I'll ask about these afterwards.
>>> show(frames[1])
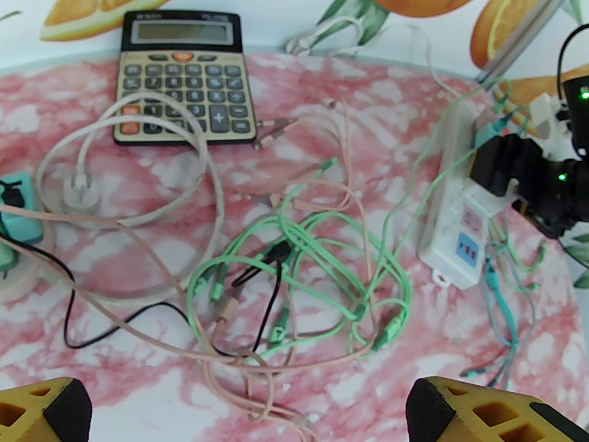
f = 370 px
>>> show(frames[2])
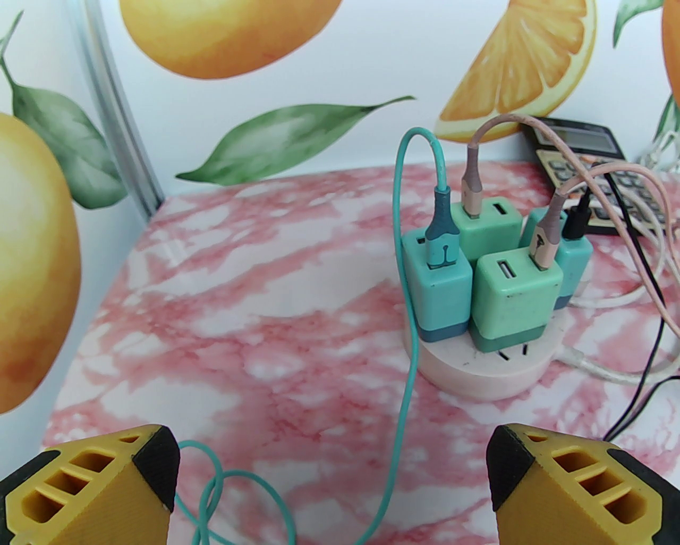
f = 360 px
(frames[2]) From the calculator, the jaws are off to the left as seen in the photo.
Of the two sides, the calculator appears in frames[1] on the left.
